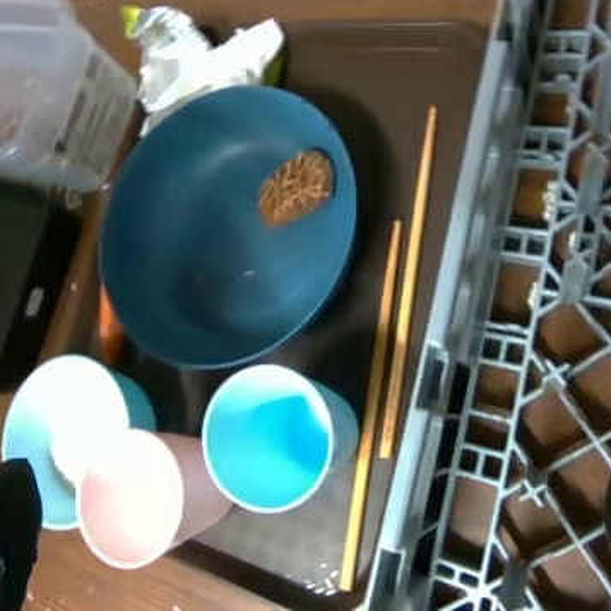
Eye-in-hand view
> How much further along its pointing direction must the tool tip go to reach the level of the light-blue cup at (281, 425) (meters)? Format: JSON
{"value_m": 0.215}
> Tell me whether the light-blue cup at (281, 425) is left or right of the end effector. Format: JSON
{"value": "left"}
